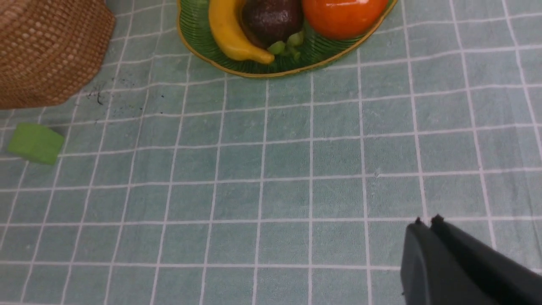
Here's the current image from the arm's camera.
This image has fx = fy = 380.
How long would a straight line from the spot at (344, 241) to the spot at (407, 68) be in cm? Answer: 18.0
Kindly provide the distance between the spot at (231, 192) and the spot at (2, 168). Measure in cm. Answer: 29.4
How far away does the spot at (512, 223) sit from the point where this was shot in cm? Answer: 30.0
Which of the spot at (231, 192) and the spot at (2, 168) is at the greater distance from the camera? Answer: spot at (2, 168)
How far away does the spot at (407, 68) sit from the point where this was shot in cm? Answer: 37.7
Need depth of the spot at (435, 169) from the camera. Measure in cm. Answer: 33.2
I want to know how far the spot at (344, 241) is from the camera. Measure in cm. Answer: 32.7
